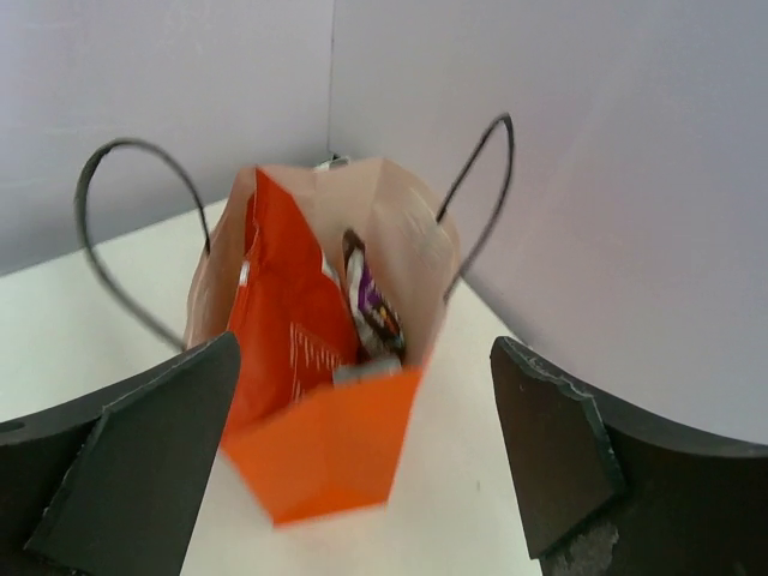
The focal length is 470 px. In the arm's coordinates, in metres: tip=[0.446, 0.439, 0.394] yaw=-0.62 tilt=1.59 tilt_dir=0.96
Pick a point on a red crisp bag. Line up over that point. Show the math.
Red crisp bag: at (292, 324)
Going straight down, the gripper lands at: (319, 568)
Gap right in the picture ≈ -0.036 m
Gap up in the picture ≈ 0.096 m
Picture right, in the arm's axes = (cos(yaw), sin(yaw)) = (cos(-0.62), sin(-0.62)) = (0.814, -0.581)
Picture up, in the arm's axes = (-sin(yaw), cos(yaw)) = (0.581, 0.814)
Move = gap right × picture right + gap up × picture up = -0.036 × (0.814, -0.581) + 0.096 × (0.581, 0.814) = (0.026, 0.099) m
Goal = tip + move = (0.446, 0.439) + (0.026, 0.099) = (0.472, 0.538) m
Distance to move = √(0.026² + 0.099²) = 0.102 m
Lined up before moving (within 0.02 m)? 0.102 ≥ 0.02, so no
